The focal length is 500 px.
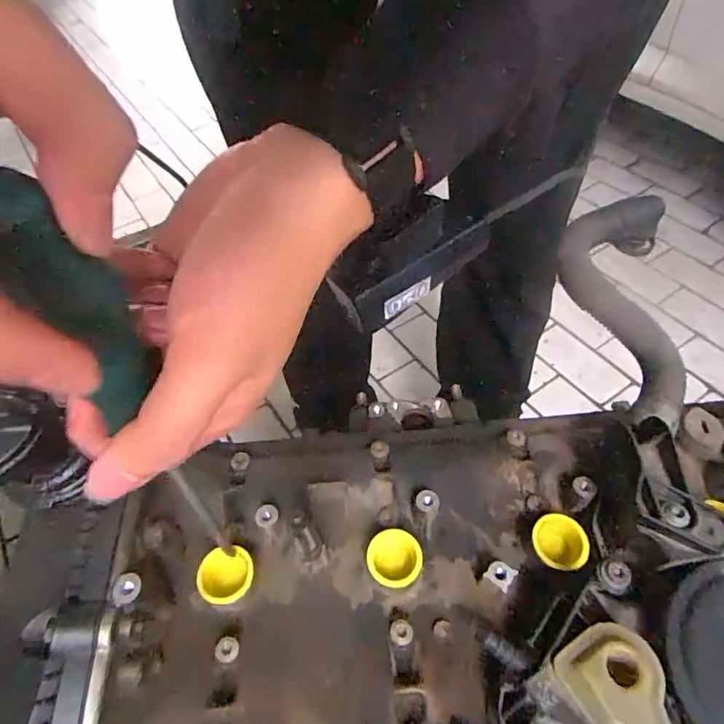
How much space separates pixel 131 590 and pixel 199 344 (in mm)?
138

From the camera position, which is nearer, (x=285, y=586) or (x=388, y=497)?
(x=285, y=586)

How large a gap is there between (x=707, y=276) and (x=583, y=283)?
1.08m

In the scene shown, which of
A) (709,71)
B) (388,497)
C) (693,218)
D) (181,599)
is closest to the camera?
(181,599)

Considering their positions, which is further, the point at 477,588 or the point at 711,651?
the point at 477,588

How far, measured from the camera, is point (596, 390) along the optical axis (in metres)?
0.98

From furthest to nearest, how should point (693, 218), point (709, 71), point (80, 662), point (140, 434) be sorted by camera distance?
point (693, 218), point (709, 71), point (80, 662), point (140, 434)

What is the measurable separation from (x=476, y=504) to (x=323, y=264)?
18.0 centimetres

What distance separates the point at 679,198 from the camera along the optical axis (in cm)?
124.7

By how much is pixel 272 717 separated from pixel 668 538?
202 millimetres

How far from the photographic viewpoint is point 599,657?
0.664 feet

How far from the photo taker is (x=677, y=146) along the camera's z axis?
1216 mm

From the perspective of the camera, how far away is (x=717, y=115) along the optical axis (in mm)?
1057

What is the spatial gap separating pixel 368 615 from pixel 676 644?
140 millimetres

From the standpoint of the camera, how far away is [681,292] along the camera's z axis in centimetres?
122.1

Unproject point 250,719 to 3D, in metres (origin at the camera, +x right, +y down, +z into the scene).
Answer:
(-0.052, 0.167, 0.232)

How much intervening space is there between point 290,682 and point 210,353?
0.18 metres

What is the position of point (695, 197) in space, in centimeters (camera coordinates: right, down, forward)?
(81.5, -40.3, 121.6)

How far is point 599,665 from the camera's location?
201 millimetres

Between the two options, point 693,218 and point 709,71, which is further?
point 693,218

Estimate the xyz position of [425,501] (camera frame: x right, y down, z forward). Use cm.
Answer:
(3.5, 7.7, 27.6)

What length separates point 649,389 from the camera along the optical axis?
0.29 m

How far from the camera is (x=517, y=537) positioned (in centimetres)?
28.5
